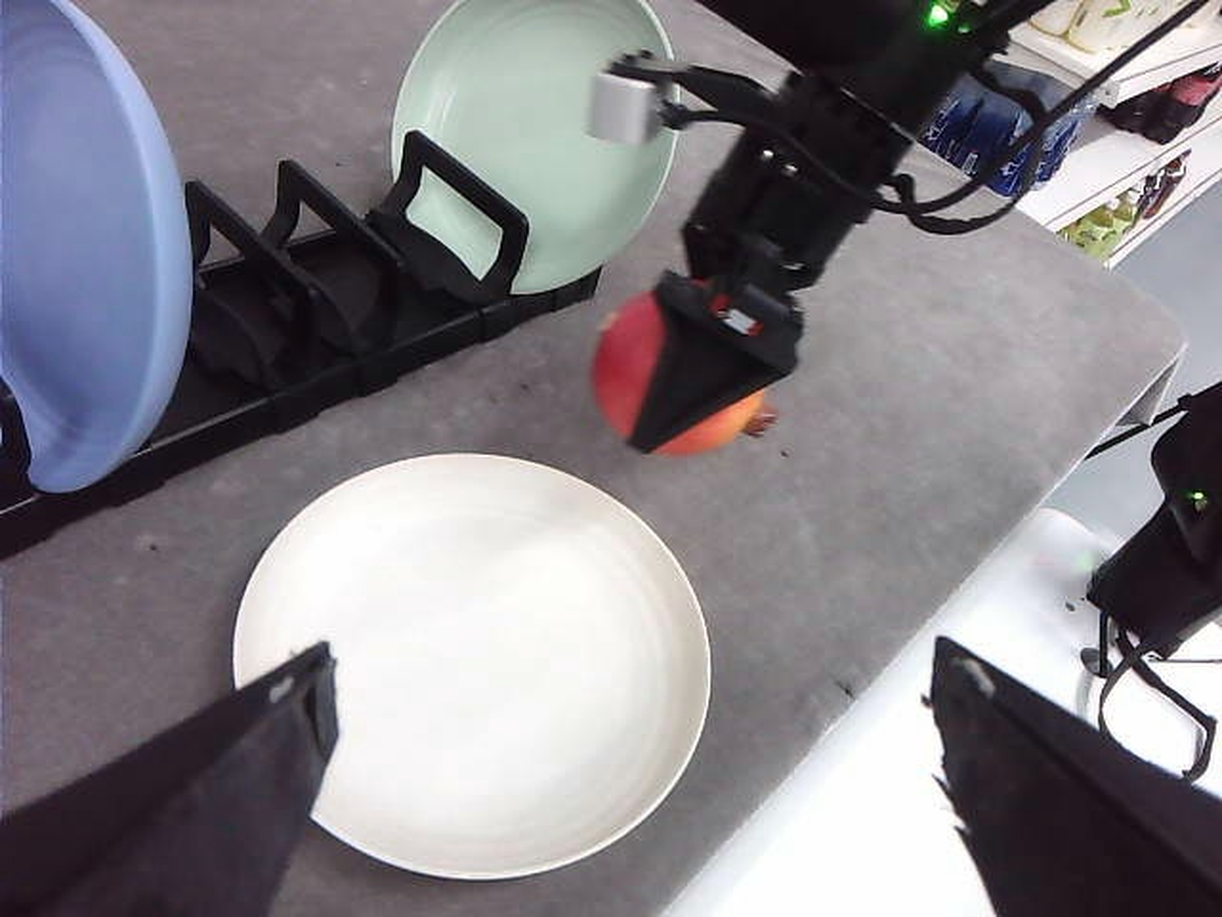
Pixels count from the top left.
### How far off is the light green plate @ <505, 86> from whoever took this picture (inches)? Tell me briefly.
About 22.4 inches from the camera.

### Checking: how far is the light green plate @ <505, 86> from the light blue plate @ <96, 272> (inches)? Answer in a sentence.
The distance is about 11.8 inches.

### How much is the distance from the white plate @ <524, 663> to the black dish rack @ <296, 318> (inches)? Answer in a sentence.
I'd say 8.0 inches.

